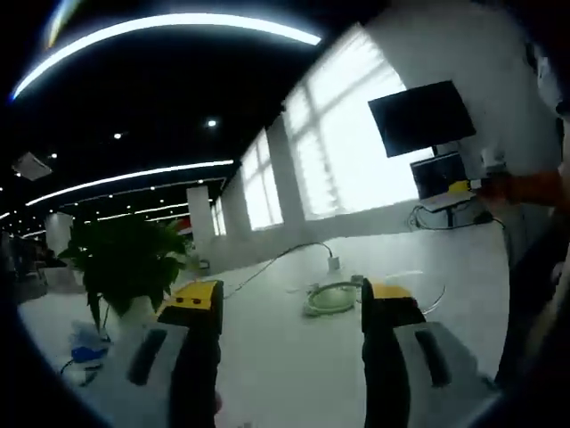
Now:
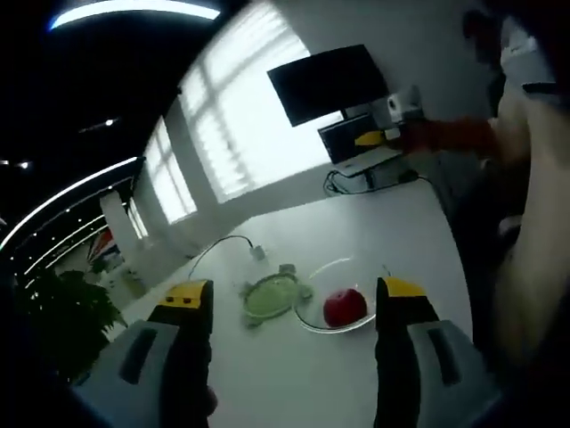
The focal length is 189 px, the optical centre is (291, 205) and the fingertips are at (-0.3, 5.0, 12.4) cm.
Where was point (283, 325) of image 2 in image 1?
[340, 320]
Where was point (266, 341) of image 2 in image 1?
[319, 329]
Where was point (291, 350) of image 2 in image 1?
[338, 341]
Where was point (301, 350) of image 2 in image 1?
[347, 342]
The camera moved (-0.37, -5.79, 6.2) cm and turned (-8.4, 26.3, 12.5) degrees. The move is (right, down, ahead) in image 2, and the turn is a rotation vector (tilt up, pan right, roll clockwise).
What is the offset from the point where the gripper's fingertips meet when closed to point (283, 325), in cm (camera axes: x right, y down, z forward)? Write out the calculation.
Same point in image 1: (340, 320)
Lens distortion: too large to triangulate
Depth: about 31.0 cm
Right of the camera: about -1.5 cm
Down from the camera: about 22.9 cm
From the fingertips = (right, down, depth) - fingertips = (-1.5, 22.9, 31.0) - (-0.3, 5.0, 12.4) = (-1.2, 17.9, 18.6) cm
Would closing now pinch that exact spot? no
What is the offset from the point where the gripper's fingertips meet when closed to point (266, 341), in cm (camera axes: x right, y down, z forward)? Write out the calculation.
Same point in image 1: (319, 329)
Lens distortion: too large to triangulate
Depth: about 28.0 cm
Right of the camera: about -4.5 cm
Down from the camera: about 25.0 cm
From the fingertips = (right, down, depth) - fingertips = (-4.5, 25.0, 28.0) - (-0.3, 5.0, 12.4) = (-4.2, 20.0, 15.6) cm
Would closing now pinch that exact spot? no
